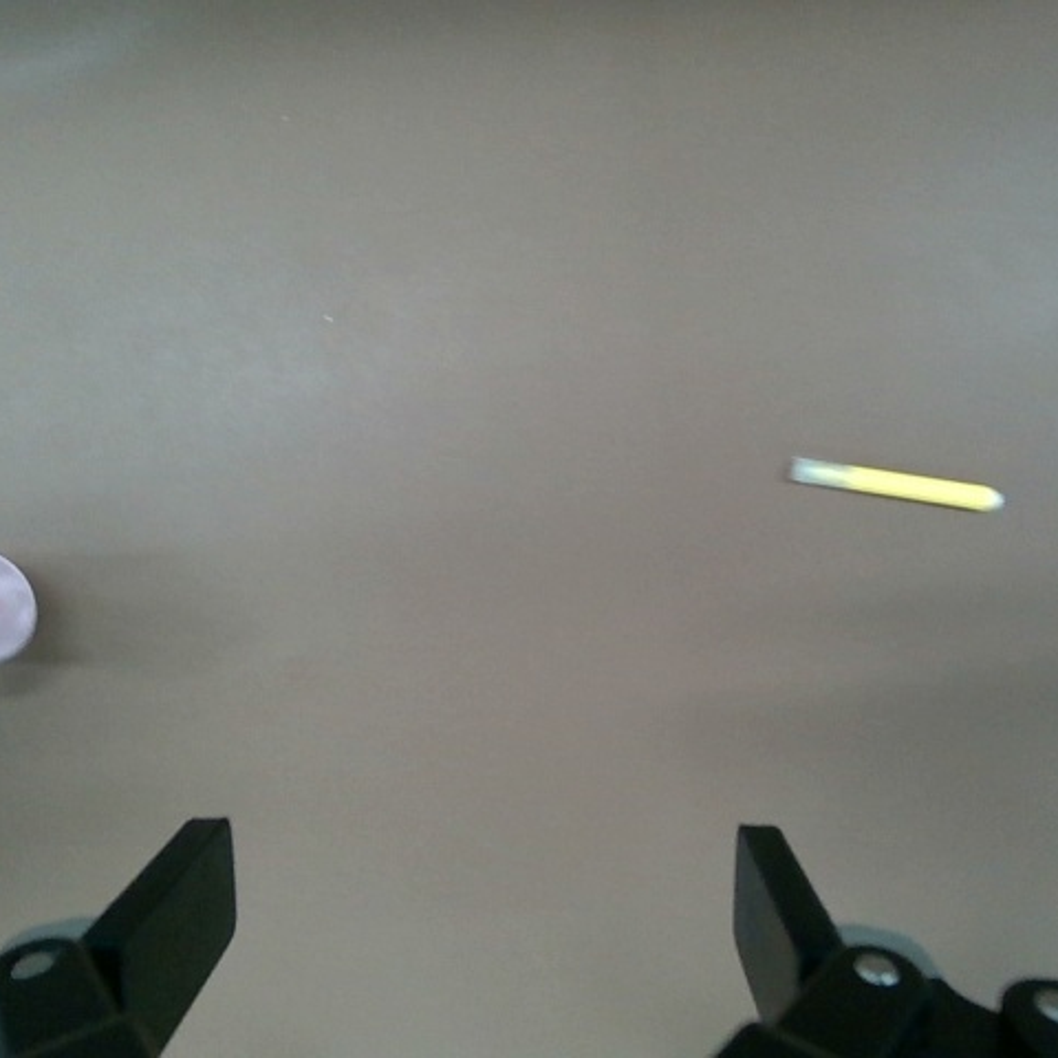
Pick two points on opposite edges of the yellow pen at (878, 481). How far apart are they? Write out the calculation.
Real span ≈ 14.3 cm
Opposite edges: (787, 467), (1003, 502)
Apparent span = √((1003 − 787)² + (502 − 467)²) = 219 px
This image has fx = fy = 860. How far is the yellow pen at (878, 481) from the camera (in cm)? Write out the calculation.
Distance = focal length × real span ÷ apparent span = 860 × 14.3 ÷ 219 = 56.2 cm
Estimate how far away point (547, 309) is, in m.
0.563
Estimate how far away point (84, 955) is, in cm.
11.0
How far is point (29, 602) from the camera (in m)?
0.595
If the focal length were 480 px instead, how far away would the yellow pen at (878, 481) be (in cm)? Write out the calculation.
Distance = focal length × real span ÷ apparent span = 480 × 14.3 ÷ 219 = 31.3 cm
